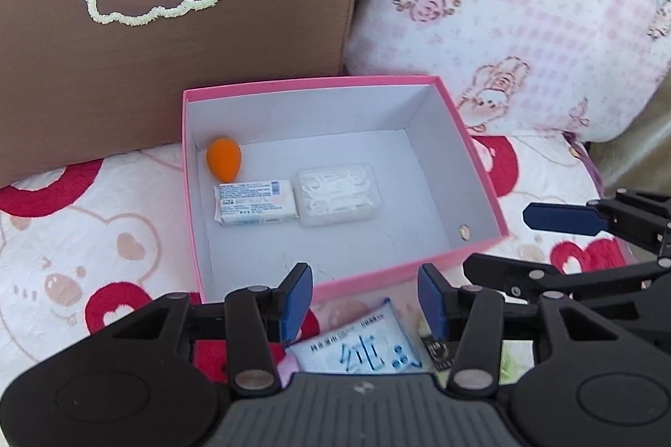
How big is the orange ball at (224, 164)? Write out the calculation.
Actual size ≈ 4.9 cm
Opposite edges: (224, 137), (224, 182)
Size in the image = 182 - 137 = 45 px
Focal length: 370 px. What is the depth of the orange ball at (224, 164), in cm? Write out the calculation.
Distance = focal length * actual size / size in the image = 370 * 4.9 / 45 = 40.3 cm
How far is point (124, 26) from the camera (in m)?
0.263
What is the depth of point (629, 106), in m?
0.570
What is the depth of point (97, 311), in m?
0.295
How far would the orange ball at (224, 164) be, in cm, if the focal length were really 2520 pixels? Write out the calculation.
Distance = focal length * actual size / size in the image = 2520 * 4.9 / 45 = 274.4 cm
